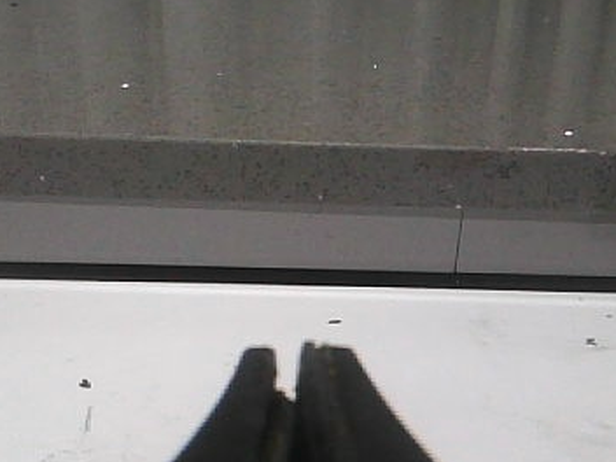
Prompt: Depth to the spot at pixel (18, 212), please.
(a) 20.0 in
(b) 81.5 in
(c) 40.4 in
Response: (a) 20.0 in

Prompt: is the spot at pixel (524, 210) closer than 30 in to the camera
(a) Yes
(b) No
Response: (a) Yes

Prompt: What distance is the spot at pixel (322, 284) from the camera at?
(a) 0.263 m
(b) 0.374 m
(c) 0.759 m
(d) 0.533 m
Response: (d) 0.533 m

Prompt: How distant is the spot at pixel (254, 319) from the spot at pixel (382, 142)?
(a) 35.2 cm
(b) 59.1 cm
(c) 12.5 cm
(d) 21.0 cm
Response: (c) 12.5 cm

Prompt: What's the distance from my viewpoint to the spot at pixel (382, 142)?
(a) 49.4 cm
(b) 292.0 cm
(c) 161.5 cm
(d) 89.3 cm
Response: (a) 49.4 cm

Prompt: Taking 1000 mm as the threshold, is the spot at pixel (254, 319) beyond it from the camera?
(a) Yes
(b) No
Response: (b) No

